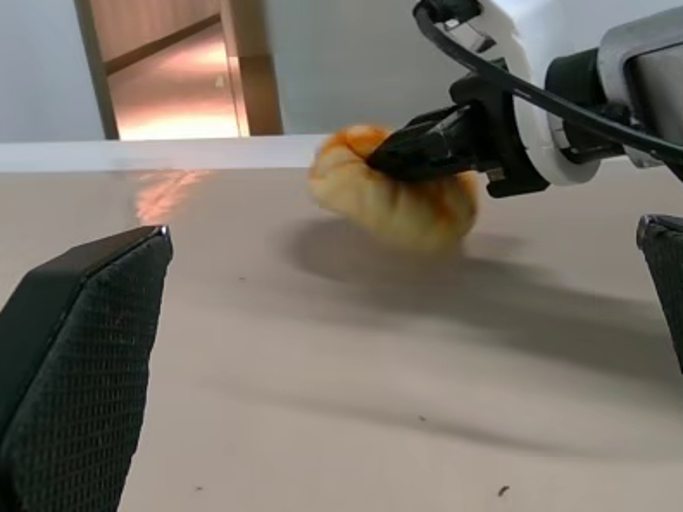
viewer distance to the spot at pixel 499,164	32.5 centimeters
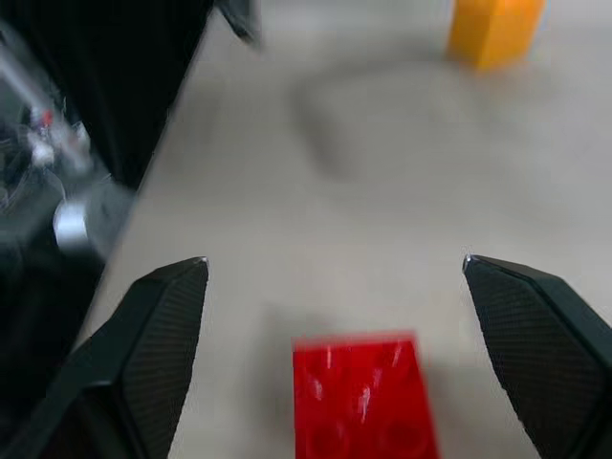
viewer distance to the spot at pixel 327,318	13.3 centimeters
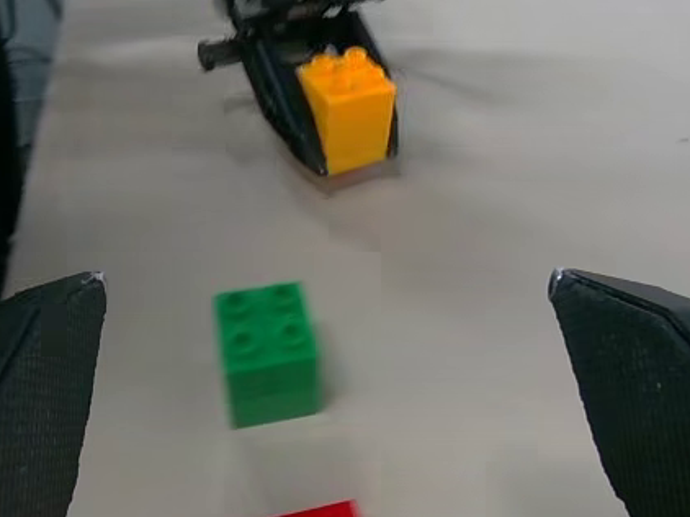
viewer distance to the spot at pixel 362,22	31.0 centimeters
